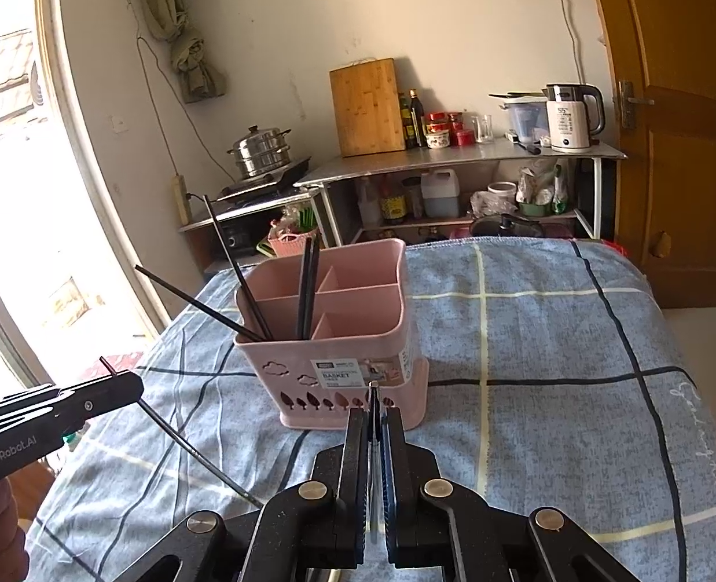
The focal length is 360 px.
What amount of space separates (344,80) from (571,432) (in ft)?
5.327

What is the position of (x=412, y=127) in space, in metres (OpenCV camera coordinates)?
(0.233, -0.731, 1.452)

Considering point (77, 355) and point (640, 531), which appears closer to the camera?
point (640, 531)

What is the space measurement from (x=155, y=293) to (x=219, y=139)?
2.937 feet

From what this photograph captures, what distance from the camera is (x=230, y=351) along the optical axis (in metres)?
0.468

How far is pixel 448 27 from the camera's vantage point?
1.200 m

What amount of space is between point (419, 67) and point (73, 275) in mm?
3976

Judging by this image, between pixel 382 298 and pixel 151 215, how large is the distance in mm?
1473

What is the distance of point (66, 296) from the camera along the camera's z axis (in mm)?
3063

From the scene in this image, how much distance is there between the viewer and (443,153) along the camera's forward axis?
1.272 meters

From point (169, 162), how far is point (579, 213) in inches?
72.39

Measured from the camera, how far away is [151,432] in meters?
0.369

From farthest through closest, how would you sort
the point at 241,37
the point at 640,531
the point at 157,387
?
the point at 241,37, the point at 157,387, the point at 640,531

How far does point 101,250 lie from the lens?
1.320 metres

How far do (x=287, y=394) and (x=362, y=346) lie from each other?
0.104 meters

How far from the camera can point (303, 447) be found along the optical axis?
305 millimetres

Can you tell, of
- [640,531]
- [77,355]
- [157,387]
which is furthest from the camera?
[77,355]

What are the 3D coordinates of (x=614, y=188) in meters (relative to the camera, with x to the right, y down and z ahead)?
(0.961, -0.421, 1.060)

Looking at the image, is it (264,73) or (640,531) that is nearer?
(640,531)

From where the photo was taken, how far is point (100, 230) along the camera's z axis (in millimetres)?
1213

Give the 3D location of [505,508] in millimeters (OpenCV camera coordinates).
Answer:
(107, 155, 206)

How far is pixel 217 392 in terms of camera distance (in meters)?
0.403

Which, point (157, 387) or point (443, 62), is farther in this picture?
point (443, 62)
